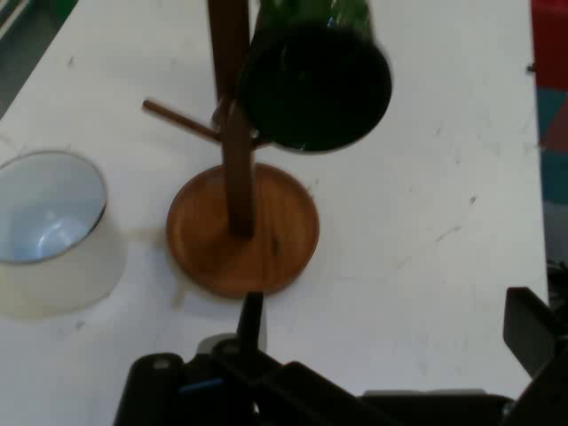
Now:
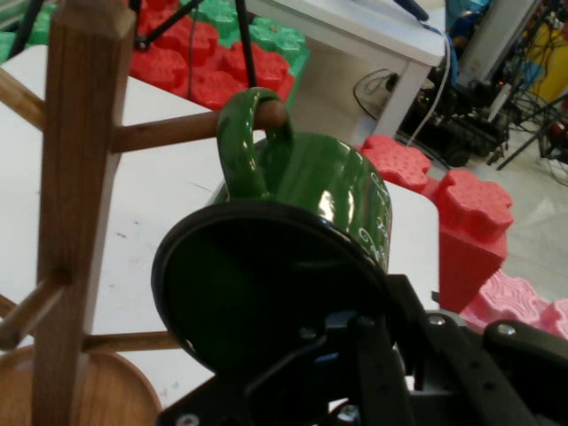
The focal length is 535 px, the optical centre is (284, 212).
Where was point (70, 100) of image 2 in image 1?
out of view
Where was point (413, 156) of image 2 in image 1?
out of view
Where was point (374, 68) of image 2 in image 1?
out of view
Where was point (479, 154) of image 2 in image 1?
out of view
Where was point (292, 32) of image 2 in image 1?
out of view
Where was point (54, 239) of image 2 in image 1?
[222, 68]
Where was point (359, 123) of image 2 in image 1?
out of view
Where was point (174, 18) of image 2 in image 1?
out of view
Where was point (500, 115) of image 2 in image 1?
out of view
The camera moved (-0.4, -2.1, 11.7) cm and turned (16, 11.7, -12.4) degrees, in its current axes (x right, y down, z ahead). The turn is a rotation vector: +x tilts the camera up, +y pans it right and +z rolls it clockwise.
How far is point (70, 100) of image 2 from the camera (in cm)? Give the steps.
Match in image 1: out of view, so can't triangulate
Depth by eye ≈ 18.1 cm
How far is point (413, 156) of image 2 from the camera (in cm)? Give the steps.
Match in image 1: out of view, so can't triangulate
Depth by eye ≈ 92.2 cm
